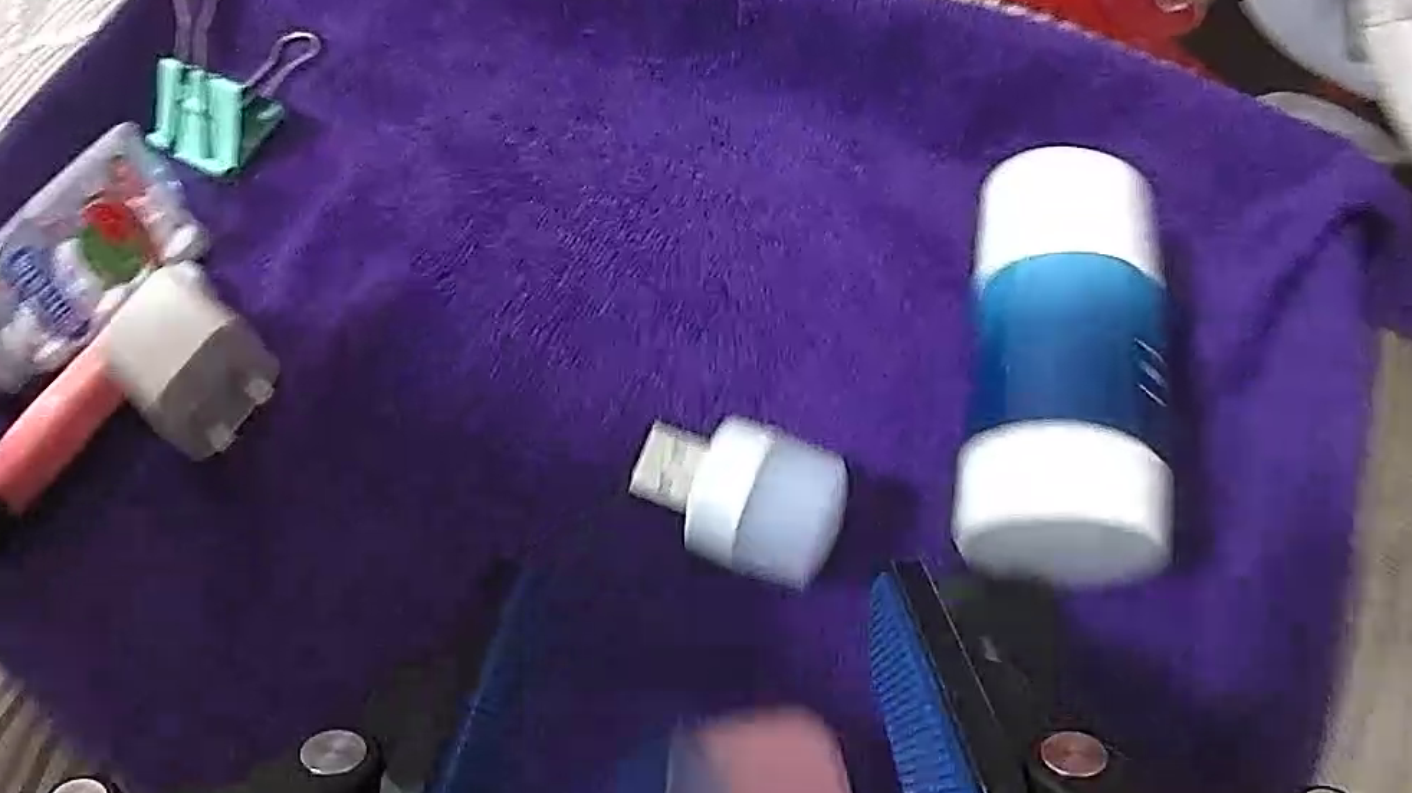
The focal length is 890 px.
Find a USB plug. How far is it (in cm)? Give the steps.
Position in the image: (752, 494)
Edge pixels: (711, 559), (767, 426)
Size in pixels = √((767 - 711)² + (559 - 426)²) = 144 px
Actual size ≈ 2.4 cm
Distance from the camera = focal length × actual size / size in pixels = 890 × 2.4 / 144 = 14.8 cm
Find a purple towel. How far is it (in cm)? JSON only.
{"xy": [541, 184], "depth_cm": 20.1}
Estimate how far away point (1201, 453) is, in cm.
15.7
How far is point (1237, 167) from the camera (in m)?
0.159
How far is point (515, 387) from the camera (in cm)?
17.5
